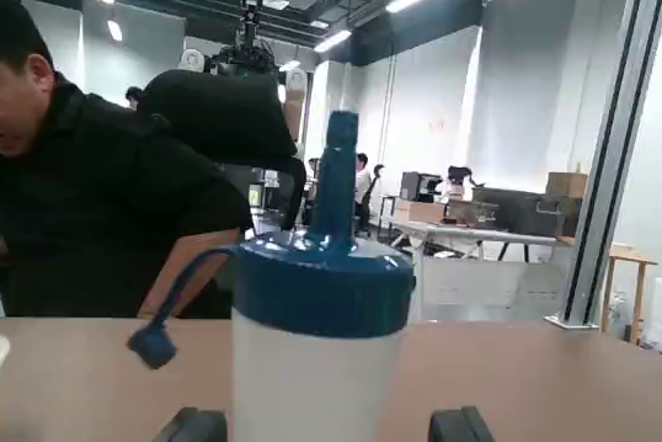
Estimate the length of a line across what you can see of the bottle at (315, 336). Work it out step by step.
True size ≈ 4.8 cm
Endpoints: (232, 330), (399, 343)
Apparent size = √((399 - 232)² + (343 - 330)²) = 168 px
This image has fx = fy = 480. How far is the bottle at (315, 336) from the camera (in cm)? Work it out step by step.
Distance = focal length · true size / apparent size = 480 · 4.8 / 168 = 13.7 cm
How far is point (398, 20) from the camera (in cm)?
623.3
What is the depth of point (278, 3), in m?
6.11
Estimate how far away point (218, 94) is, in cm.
100.4
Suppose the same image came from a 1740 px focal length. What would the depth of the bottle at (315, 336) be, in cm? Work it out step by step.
Distance = focal length · true size / apparent size = 1740 · 4.8 / 168 = 49.7 cm
